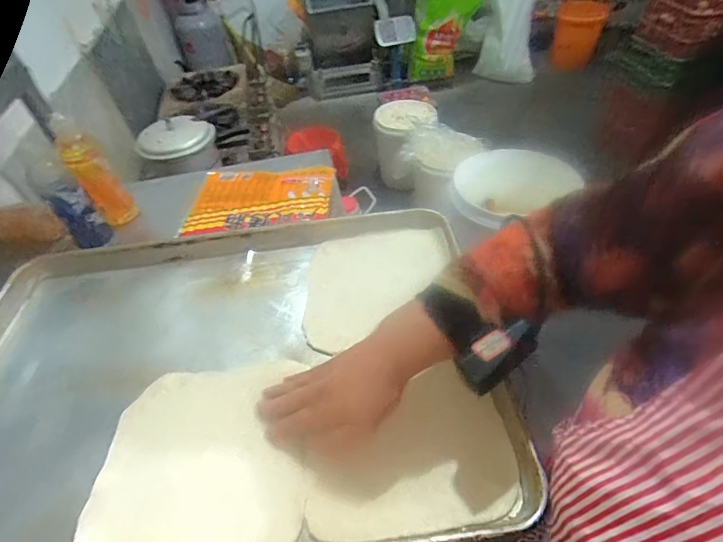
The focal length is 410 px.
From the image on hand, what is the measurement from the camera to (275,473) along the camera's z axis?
0.400 meters

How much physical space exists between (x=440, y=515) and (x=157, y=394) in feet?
1.028

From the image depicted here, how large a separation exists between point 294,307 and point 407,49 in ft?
8.233

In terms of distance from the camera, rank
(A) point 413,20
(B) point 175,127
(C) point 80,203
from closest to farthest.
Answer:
1. (C) point 80,203
2. (B) point 175,127
3. (A) point 413,20

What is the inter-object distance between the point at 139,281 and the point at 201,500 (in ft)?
1.066

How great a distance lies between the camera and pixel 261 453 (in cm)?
41.7

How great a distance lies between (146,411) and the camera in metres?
0.432

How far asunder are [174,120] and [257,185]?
90.3cm

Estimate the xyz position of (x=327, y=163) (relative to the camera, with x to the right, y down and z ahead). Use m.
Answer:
(-0.080, -0.255, 0.969)

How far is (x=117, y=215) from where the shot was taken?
0.838 meters

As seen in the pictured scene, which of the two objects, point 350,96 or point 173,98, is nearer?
point 173,98

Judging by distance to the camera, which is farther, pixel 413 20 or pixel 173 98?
pixel 413 20

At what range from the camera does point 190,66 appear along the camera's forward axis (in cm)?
234.7

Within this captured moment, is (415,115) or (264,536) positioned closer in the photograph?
(264,536)

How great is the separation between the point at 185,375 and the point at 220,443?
90 millimetres

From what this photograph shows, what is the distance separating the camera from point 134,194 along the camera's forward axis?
897mm

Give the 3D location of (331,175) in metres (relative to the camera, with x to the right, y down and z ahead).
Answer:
(-0.064, -0.198, 0.854)

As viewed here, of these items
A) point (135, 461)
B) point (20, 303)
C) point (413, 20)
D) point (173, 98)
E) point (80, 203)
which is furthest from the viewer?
point (413, 20)

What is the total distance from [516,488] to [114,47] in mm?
2144

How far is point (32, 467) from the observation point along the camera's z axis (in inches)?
15.72

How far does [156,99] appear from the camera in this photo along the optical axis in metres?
2.035

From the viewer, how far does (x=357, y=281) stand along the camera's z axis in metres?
0.534

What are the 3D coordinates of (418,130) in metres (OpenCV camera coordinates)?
(0.228, -0.557, 1.625)
